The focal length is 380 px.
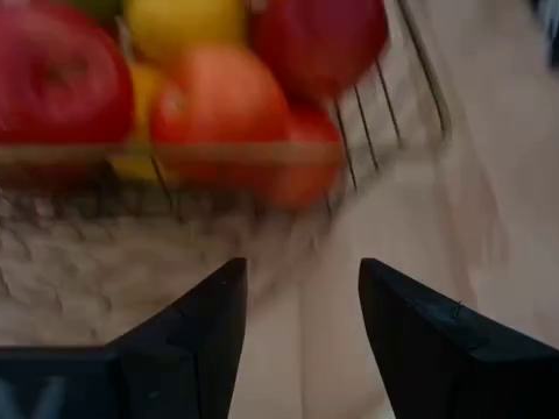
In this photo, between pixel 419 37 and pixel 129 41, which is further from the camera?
pixel 419 37

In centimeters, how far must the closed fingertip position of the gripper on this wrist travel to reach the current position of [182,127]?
10.6

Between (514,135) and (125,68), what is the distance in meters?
0.374

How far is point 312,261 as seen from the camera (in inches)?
11.18

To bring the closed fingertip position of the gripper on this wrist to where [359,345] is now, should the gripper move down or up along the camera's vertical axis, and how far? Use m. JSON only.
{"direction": "down", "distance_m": 0.074}

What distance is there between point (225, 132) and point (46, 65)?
8.0 cm

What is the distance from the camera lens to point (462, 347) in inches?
2.38

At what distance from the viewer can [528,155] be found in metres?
0.375

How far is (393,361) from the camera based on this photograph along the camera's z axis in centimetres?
8.5

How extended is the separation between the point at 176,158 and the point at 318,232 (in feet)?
0.462

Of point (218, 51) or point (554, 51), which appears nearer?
point (218, 51)

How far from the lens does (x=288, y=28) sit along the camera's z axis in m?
0.201

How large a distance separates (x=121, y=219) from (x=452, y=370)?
25.7 centimetres

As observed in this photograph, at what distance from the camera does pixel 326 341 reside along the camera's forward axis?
10.16 inches

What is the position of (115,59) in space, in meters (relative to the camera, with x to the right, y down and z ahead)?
(-0.080, -0.073, 0.182)

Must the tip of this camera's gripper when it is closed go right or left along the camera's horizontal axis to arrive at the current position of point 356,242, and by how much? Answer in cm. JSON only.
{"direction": "right", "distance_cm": 5.2}

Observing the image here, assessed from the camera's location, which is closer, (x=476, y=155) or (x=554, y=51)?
(x=476, y=155)

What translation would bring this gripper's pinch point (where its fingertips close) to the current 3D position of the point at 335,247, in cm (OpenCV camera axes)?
(3.5, 0.9, 18.5)

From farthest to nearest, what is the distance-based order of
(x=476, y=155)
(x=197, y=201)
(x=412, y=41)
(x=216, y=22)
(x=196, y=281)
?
(x=412, y=41) > (x=476, y=155) > (x=197, y=201) > (x=196, y=281) > (x=216, y=22)

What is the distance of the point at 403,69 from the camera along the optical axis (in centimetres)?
41.4

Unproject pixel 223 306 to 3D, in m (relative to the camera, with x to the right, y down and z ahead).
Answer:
(-0.011, 0.019, 0.074)

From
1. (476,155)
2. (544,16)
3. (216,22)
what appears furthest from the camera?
(544,16)

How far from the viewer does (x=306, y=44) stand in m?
0.202

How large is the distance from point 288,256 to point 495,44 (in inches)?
15.56

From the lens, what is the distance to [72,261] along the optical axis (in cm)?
25.5

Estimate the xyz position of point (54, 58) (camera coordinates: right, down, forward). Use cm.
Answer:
(-9.7, -6.5, 16.0)
